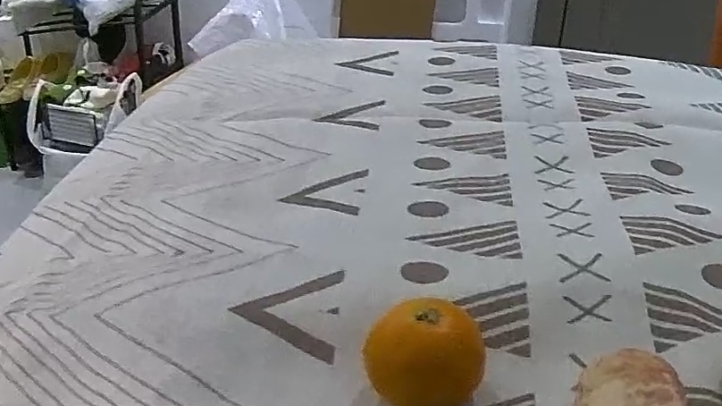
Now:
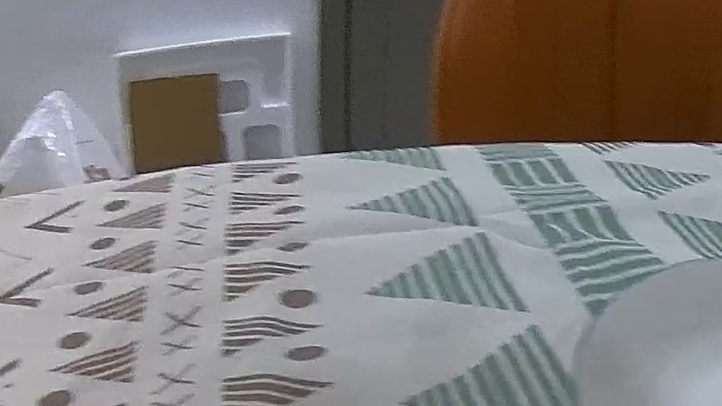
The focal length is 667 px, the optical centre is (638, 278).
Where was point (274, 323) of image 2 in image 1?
[652, 181]
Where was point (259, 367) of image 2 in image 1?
[654, 212]
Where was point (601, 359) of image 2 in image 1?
out of view
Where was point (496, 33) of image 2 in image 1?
out of view
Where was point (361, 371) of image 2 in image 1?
out of view
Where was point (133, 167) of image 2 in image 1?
hidden
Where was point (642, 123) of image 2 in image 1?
out of view
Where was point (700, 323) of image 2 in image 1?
out of view
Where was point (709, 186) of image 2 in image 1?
out of view
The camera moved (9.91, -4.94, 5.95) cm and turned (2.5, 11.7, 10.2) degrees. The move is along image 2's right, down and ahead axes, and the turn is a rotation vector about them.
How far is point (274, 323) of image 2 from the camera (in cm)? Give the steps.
Same point in image 1: (652, 181)
Lens distortion: too large to triangulate
Depth ≈ 27.5 cm
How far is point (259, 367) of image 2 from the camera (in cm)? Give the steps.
Same point in image 1: (654, 212)
Lens distortion: too large to triangulate
Depth ≈ 24.8 cm
